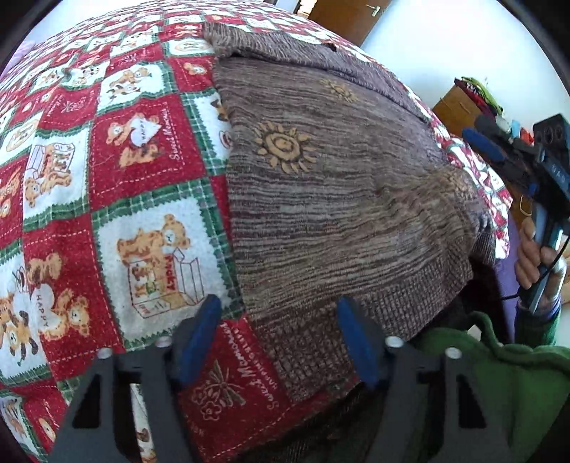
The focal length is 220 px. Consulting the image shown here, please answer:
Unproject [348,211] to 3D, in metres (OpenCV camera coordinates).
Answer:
(0.054, -0.025, 0.165)

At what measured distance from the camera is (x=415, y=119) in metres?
0.310

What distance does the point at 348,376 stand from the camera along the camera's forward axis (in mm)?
107

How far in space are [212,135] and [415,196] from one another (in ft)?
0.664

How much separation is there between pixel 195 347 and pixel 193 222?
77mm

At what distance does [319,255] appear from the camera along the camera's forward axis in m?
0.140

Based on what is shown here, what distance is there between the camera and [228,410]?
3.43 inches

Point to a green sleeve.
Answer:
(499, 385)

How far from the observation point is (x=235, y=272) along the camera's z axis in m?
0.130

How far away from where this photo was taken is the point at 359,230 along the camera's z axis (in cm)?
15.7

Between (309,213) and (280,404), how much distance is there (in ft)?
0.411

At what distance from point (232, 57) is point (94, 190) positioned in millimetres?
208

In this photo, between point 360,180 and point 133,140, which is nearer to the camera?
point 133,140

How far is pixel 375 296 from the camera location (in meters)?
0.129

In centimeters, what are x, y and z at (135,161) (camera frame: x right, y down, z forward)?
(-9.8, -5.6, 11.8)

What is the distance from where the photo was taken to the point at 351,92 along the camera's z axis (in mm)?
242

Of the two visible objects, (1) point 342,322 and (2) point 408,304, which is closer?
(1) point 342,322

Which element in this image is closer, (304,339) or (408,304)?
(304,339)

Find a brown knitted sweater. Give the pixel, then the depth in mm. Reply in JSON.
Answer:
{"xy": [338, 199], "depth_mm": 166}
